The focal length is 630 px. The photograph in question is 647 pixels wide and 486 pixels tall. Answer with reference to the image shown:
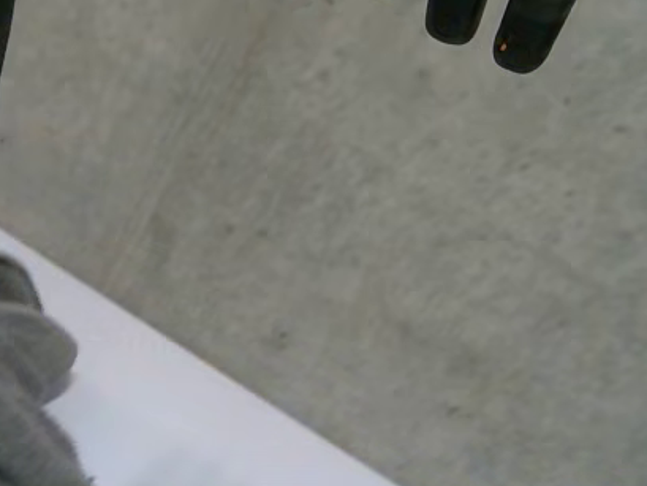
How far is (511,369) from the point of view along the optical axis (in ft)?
2.247

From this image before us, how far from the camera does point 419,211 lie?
67.6cm

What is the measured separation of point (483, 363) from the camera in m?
0.689

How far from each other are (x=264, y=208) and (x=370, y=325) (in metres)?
0.175

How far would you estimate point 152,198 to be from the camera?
2.356 ft

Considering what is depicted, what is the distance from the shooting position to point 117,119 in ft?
2.330

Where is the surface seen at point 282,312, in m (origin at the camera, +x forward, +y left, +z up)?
(0.714, 0.048, -0.078)

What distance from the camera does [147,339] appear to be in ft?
2.326

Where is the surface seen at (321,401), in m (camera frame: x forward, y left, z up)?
(0.721, 0.003, -0.179)

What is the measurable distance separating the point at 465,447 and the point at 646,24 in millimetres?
467

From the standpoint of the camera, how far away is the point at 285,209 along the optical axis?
0.697 metres

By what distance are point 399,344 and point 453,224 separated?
0.471 ft

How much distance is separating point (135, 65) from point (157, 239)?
0.673ft

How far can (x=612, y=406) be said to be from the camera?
67.5cm

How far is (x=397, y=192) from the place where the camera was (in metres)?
0.677

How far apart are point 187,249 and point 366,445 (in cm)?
30.1

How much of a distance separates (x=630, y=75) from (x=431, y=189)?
0.716 feet

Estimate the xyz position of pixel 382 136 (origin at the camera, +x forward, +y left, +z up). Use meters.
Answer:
(0.671, -0.061, 0.114)
